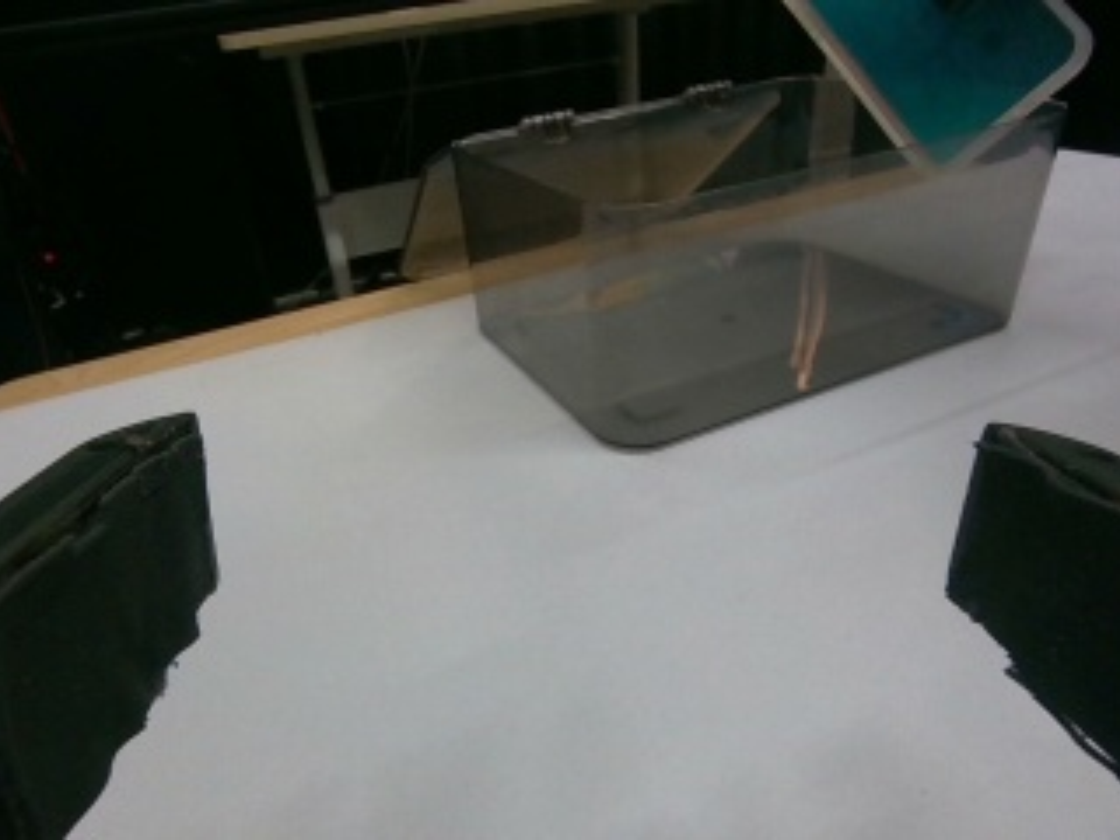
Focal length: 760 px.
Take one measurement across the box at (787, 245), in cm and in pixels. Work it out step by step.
Real span ≈ 25.7 cm
Endpoints: (478, 303), (1039, 198)
Span in pixels = √((1039 − 478)² + (303 − 198)²) = 571 px
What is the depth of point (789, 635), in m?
0.217
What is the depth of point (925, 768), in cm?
17.9
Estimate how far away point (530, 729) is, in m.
0.199
